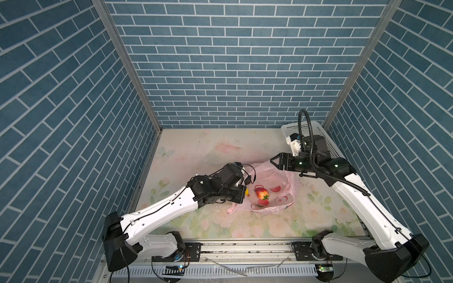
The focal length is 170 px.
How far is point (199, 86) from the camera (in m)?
1.020
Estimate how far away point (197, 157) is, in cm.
108.7
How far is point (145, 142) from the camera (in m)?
1.109
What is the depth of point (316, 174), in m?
0.547
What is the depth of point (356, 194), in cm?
45.3
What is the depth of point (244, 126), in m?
1.283
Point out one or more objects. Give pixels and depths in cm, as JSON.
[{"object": "red wax apple toy fruit", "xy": [262, 193], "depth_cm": 88.2}, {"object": "aluminium base rail", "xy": [249, 251], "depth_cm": 76.5}]
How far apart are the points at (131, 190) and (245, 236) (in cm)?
66.1
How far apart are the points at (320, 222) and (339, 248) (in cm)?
27.7
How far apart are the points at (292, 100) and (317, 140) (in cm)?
63.3
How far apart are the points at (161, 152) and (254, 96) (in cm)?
68.5
